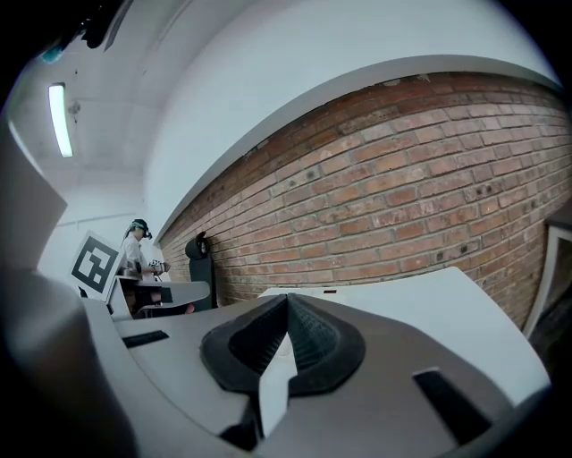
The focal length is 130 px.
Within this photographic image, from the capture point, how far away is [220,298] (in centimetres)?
103.1

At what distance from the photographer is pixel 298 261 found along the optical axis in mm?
592

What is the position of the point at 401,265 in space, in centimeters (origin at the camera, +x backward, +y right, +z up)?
(-38.6, 40.7, -13.4)

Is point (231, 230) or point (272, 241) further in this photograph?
point (231, 230)

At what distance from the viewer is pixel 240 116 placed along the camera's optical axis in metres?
0.455

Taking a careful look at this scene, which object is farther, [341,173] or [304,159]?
[304,159]

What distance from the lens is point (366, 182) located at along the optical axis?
1.357 feet

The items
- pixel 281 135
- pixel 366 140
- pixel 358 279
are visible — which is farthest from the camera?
pixel 281 135

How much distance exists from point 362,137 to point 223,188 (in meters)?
0.767

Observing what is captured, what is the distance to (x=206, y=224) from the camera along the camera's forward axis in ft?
3.067

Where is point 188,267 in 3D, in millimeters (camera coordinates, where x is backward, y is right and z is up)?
(-1321, -1142, -467)

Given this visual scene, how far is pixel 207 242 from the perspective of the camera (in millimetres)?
916

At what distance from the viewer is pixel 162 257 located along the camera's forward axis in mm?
2096

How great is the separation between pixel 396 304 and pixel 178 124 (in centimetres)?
161.5

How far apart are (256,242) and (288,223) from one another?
0.227 m

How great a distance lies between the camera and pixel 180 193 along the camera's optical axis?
808 millimetres

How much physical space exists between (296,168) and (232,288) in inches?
34.87

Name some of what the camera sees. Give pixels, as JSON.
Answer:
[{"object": "person", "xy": [138, 252]}]
